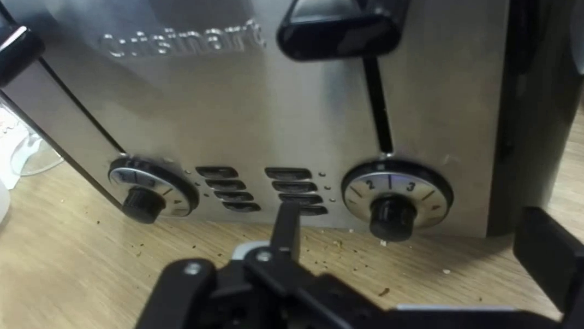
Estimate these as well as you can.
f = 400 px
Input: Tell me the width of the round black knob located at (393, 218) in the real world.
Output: Maybe 1.9 centimetres.
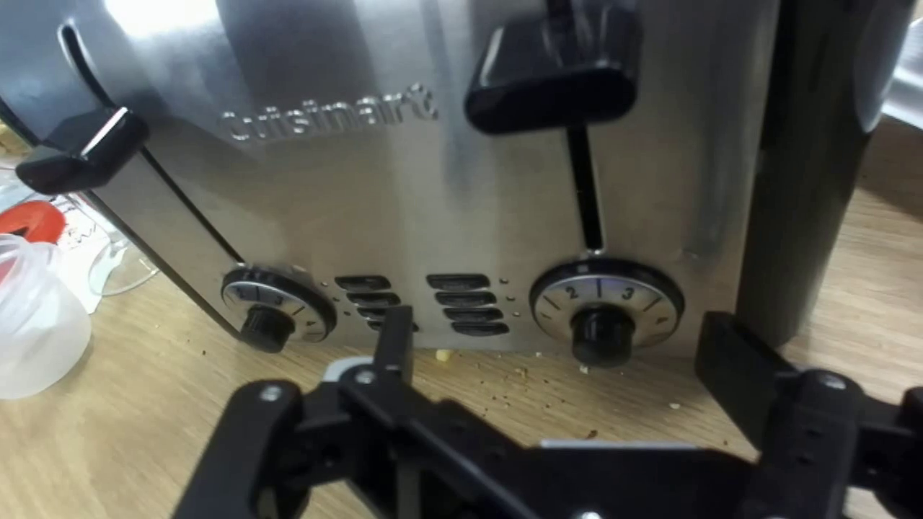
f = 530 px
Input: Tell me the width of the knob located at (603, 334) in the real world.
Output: Maybe 1.9 centimetres.
